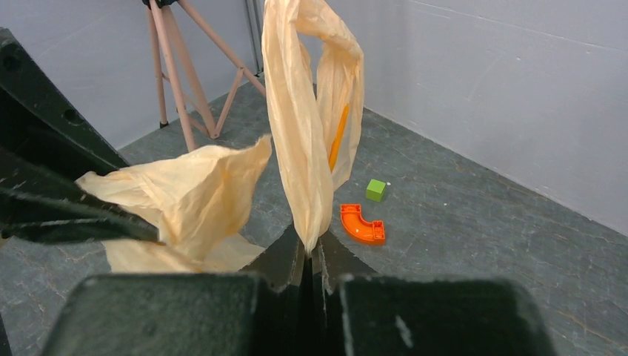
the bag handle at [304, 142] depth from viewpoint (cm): 9.9
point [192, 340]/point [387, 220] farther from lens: point [387, 220]
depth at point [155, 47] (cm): 54.9
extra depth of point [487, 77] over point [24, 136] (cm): 32.2
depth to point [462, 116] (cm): 55.8
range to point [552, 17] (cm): 39.7
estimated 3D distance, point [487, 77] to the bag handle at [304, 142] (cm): 50.1
